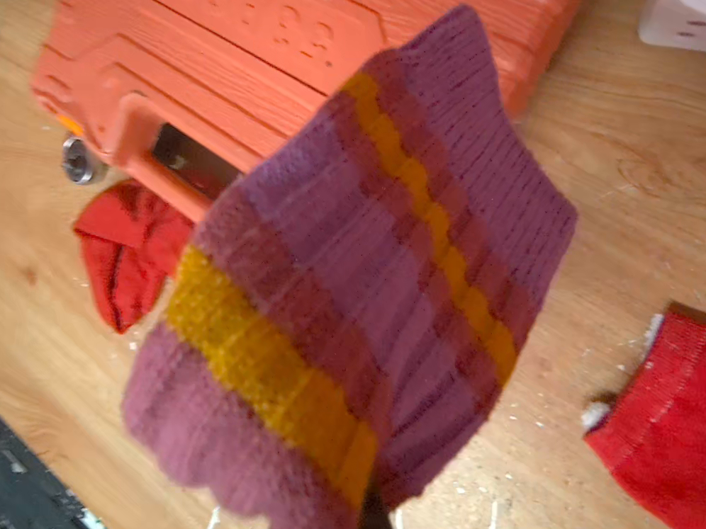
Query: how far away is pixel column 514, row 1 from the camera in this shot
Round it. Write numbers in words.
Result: nineteen centimetres
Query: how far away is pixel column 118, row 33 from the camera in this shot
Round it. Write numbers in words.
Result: twenty-six centimetres
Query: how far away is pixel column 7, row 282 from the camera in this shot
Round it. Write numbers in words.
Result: thirty-eight centimetres
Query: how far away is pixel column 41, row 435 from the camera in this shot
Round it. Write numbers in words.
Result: thirty-eight centimetres
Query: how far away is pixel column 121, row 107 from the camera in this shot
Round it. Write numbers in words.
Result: twenty-six centimetres
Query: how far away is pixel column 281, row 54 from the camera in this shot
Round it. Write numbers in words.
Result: twenty-two centimetres
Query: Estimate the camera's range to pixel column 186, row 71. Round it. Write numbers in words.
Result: twenty-four centimetres
